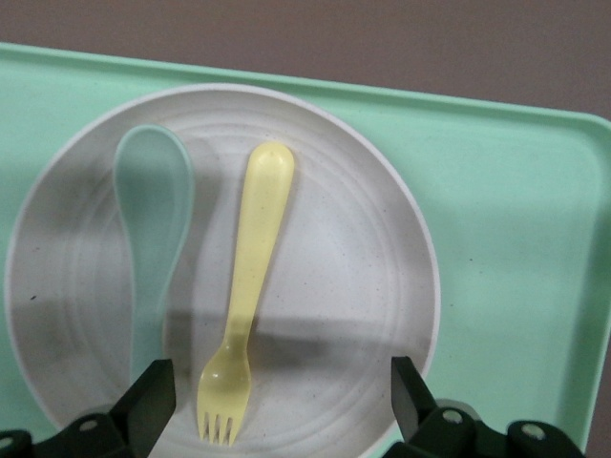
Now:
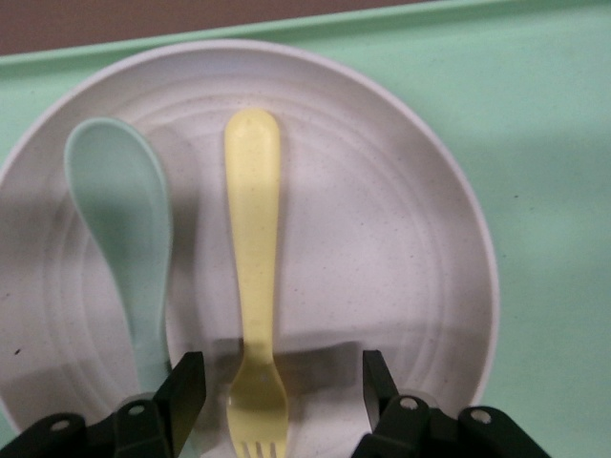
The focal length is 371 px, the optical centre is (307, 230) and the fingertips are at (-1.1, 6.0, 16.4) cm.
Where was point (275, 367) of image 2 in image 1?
[246, 358]
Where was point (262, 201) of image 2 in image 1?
[267, 219]
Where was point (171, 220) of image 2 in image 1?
[189, 218]
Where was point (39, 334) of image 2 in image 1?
[53, 287]
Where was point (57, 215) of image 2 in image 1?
[94, 191]
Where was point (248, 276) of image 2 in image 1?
[242, 277]
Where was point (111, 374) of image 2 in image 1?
[106, 332]
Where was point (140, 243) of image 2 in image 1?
[159, 231]
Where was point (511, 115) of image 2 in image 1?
[480, 195]
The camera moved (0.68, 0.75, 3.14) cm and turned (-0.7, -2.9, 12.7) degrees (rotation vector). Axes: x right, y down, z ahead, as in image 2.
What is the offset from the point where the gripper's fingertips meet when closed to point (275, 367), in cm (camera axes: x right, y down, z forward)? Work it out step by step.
Match in image 1: (246, 358)
Lens distortion: small
Corrected for the turn = (246, 358) rotated by (0.7, 2.9, -12.7) degrees = (294, 360)
Shift in x = 294 - 275 = 19 px
Pixels from centre = 294 - 307 = -13 px
Depth = (focal length × move right - pixels from centre × move ahead) / shift = (371 × 0.68 - (-13) × 3.14) / 19 = (252.28 - (-40.82)) / 19 = 293.1 / 19 = 15.4 cm
Right of the camera = (x - centre x) × depth / focal length = (275 - 307) × 15.4 / 371 = -1.3 cm
Down from the camera = (y - centre y) × depth / focal length = (367 - 230) × 15.4 / 371 = 5.7 cm
From the fingertips = (right, down, depth) - fingertips = (-1.3, 5.7, 15.4) - (-1.1, 6.0, 16.4) = (-0.2, -0.3, -1.0) cm
If I closed now, would that point be between the fingertips? yes
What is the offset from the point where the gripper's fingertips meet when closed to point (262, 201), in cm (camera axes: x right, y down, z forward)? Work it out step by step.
Match in image 1: (267, 219)
Lens distortion: small
Corrected for the turn = (267, 219) rotated by (0.7, 2.9, -12.7) degrees = (284, 222)
Shift in x = 284 - 262 = 22 px
Pixels from centre = 284 - 307 = -23 px
Depth = (focal length × move right - pixels from centre × move ahead) / shift = (371 × 0.68 - (-23) × 3.14) / 22 = (252.28 - (-72.22)) / 22 = 324.5 / 22 = 14.8 cm
Right of the camera = (x - centre x) × depth / focal length = (262 - 307) × 14.8 / 371 = -1.8 cm
Down from the camera = (y - centre y) × depth / focal length = (201 - 230) × 14.8 / 371 = -1.2 cm
From the fingertips = (right, down, depth) - fingertips = (-1.8, -1.2, 14.8) - (-1.1, 6.0, 16.4) = (-0.7, -7.2, -1.6) cm
If I closed now, would that point be between the fingertips? no
